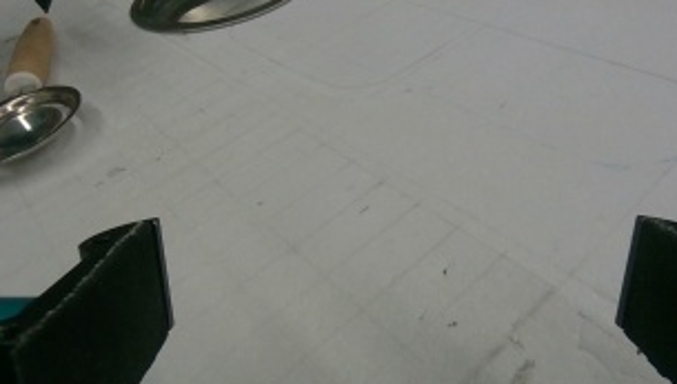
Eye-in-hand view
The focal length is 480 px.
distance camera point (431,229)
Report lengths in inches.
7.0in.
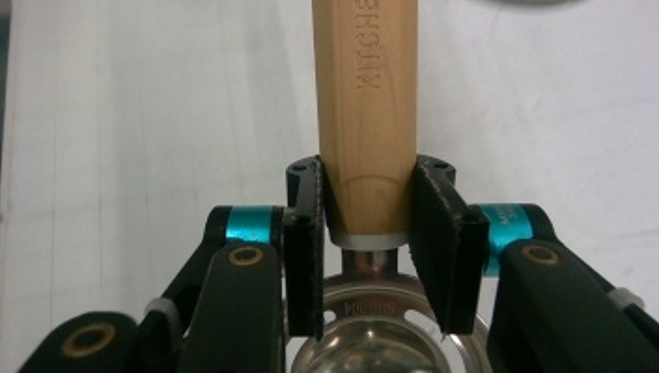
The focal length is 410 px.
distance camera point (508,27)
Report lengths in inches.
9.1in.
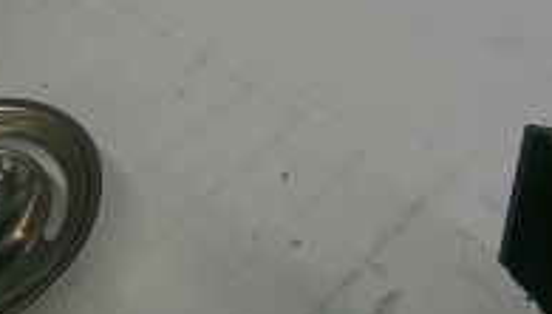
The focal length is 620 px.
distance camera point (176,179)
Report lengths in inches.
6.4in.
